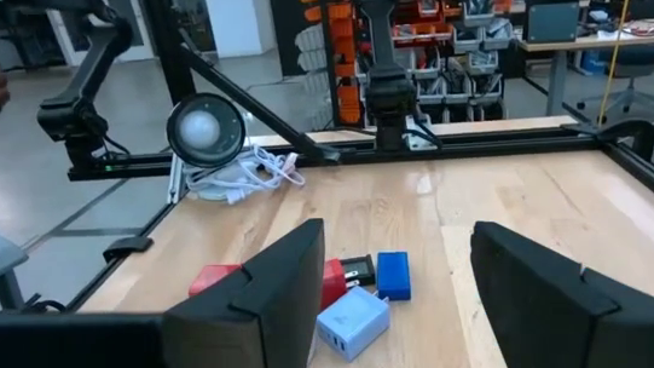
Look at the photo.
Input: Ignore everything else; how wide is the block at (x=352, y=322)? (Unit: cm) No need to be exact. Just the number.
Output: 6
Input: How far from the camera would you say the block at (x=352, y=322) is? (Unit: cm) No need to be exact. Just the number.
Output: 35
